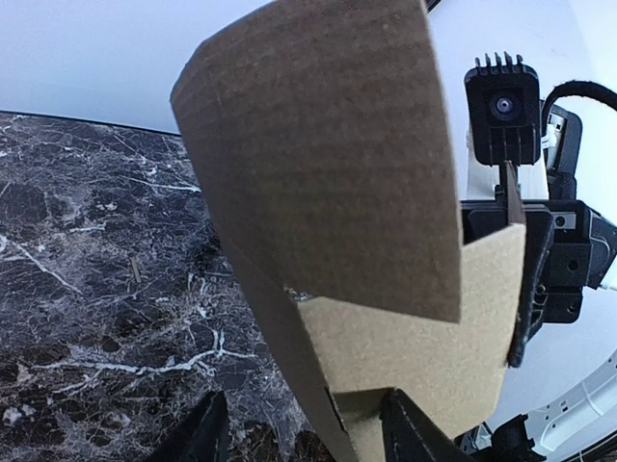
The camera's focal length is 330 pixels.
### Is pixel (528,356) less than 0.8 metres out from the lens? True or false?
true

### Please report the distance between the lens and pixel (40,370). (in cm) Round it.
19 centimetres

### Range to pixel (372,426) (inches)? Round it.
4 inches

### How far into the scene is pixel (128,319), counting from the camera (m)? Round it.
0.28 metres

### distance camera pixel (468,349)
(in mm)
88 millimetres

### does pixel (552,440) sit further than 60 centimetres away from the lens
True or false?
false

